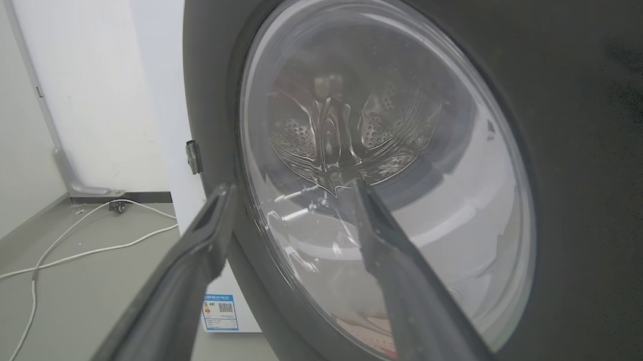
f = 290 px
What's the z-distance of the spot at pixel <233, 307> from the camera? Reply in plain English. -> From the viewpoint of this photo, the spot at pixel <233, 307> is 0.589 meters away.
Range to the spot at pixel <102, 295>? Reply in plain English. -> The scene depth at the spot at pixel <102, 295> is 0.745 meters.
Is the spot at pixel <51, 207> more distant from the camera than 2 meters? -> no
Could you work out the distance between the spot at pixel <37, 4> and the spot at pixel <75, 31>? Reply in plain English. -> The direct distance between the spot at pixel <37, 4> and the spot at pixel <75, 31> works out to 0.132 meters.
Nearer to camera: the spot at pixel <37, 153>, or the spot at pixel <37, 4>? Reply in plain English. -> Comparing the spot at pixel <37, 153> and the spot at pixel <37, 4>, the smaller distance from the camera belongs to the spot at pixel <37, 4>.
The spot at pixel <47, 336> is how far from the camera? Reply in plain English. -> The estimated depth of the spot at pixel <47, 336> from the camera is 0.627 meters.
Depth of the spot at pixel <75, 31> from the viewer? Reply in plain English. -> In camera coordinates, the spot at pixel <75, 31> has a depth of 0.838 meters.
